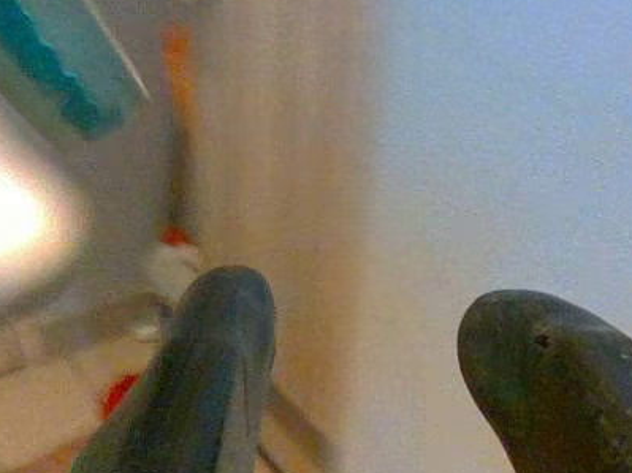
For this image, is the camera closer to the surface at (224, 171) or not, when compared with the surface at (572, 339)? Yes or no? no
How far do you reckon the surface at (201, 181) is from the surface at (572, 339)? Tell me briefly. Best guess: 84.3 cm.
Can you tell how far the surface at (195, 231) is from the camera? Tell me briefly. Looks like 93.8 cm.
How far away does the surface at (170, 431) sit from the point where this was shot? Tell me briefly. Looks like 6.1 cm.
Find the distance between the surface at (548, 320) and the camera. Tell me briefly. 8.1 cm.
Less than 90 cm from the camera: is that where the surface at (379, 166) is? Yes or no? yes
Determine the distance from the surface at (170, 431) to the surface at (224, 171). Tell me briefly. Straight line: 79.7 cm.
